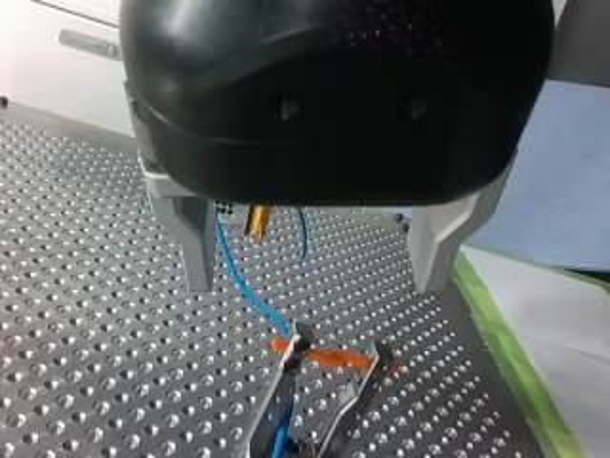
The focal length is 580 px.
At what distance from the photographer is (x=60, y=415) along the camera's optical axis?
12.08 inches

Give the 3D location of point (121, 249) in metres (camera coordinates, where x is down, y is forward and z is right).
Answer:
(0.016, 0.470, -0.152)

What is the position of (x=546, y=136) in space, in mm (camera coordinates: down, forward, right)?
(-162, 1054, 423)

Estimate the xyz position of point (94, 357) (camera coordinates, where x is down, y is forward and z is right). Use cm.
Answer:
(8.0, 35.3, -13.1)

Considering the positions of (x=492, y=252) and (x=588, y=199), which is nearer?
(x=492, y=252)

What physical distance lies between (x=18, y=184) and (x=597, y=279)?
0.771 meters

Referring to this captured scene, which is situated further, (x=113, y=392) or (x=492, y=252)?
(x=492, y=252)

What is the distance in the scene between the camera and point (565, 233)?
897 mm

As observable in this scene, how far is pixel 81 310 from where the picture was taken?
387mm

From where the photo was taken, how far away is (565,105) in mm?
1144

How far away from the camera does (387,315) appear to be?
53.2cm

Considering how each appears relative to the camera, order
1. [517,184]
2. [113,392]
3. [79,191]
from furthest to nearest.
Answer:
[517,184]
[79,191]
[113,392]

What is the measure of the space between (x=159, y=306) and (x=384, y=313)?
21.3cm

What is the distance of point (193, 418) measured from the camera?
33.9 cm

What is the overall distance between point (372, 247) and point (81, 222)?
1.045ft

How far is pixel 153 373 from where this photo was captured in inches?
14.16

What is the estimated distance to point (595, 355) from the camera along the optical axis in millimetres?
633

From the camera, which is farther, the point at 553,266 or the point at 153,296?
the point at 553,266

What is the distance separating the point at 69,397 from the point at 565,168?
90.9 centimetres

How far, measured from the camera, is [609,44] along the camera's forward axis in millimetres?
1174

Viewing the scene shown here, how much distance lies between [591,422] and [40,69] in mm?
698

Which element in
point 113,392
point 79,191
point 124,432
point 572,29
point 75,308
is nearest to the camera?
point 124,432

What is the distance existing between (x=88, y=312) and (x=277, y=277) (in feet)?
0.598
